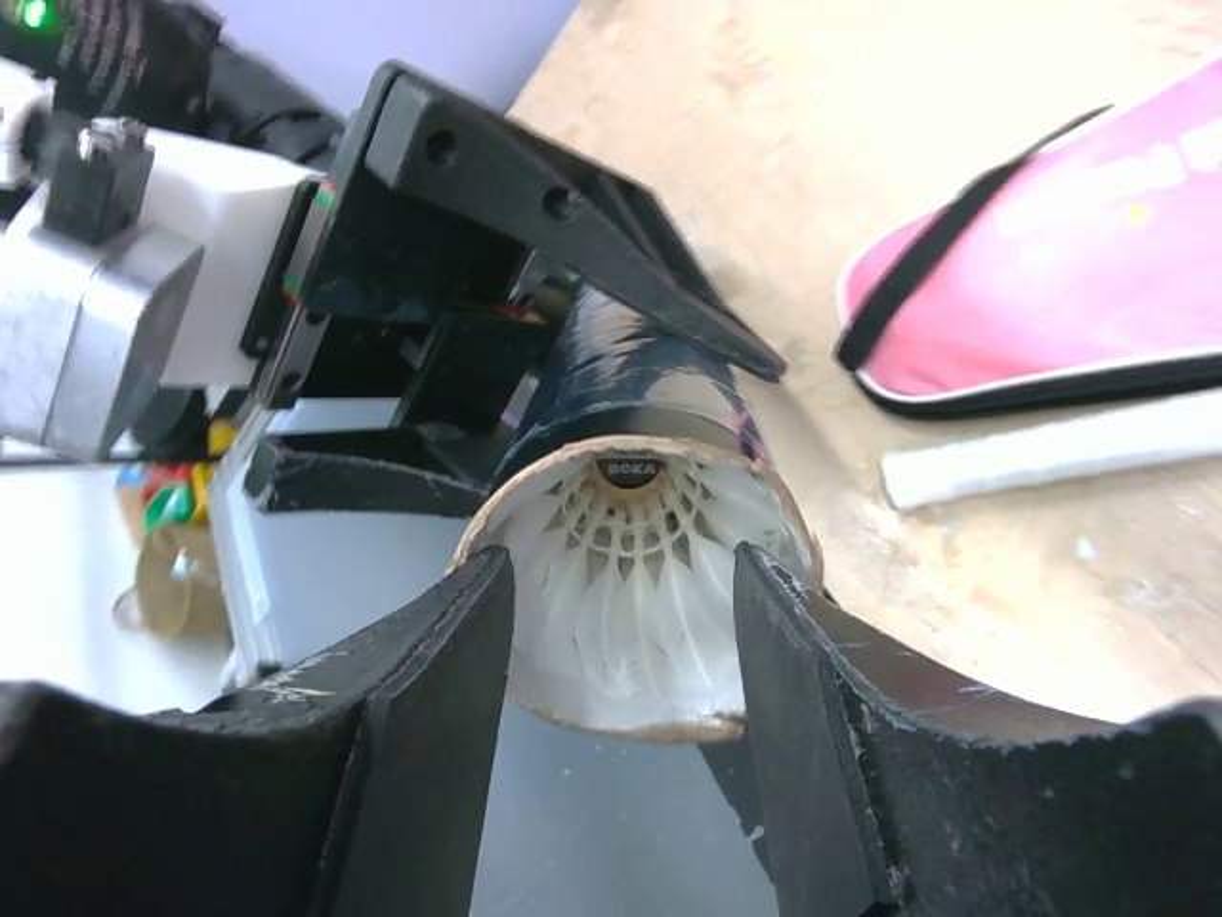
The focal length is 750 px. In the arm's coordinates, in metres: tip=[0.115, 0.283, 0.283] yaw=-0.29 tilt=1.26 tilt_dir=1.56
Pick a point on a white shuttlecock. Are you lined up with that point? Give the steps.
White shuttlecock: at (621, 530)
Spot straight below the gripper: (689, 574)
Error right in the image ~ -0.016 m
Error up in the image ~ 0.011 m
Image right, in the arm's axes = (cos(yaw), sin(yaw)) = (cos(-0.29), sin(-0.29)) = (0.958, -0.286)
Image up, in the arm's axes = (-sin(yaw), cos(yaw)) = (0.286, 0.958)
Move = error right * image right + error up * image up = -0.016 * (0.958, -0.286) + 0.011 * (0.286, 0.958) = (-0.012, 0.015) m
New position = tip + move = (0.115, 0.283) + (-0.012, 0.015) = (0.103, 0.298) m
Length of the move = sqrt((-0.012)**2 + 0.015**2) = 0.019 m
Lined up (within 0.02 m)? 0.019 < 0.02, so yes
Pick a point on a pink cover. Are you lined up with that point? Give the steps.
Pink cover: at (1089, 268)
Spot straight below the gripper: (689, 574)
Error right in the image ~ 0.064 m
Error up in the image ~ 0.152 m
Image right, in the arm's axes = (cos(yaw), sin(yaw)) = (cos(-0.29), sin(-0.29)) = (0.958, -0.286)
Image up, in the arm's axes = (-sin(yaw), cos(yaw)) = (0.286, 0.958)
Move = error right * image right + error up * image up = 0.064 * (0.958, -0.286) + 0.152 * (0.286, 0.958) = (0.105, 0.127) m
New position = tip + move = (0.115, 0.283) + (0.105, 0.127) = (0.220, 0.410) m
Length of the move = sqrt(0.105**2 + 0.127**2) = 0.165 m
Lined up (within 0.02 m)? 0.165 >= 0.02, so no
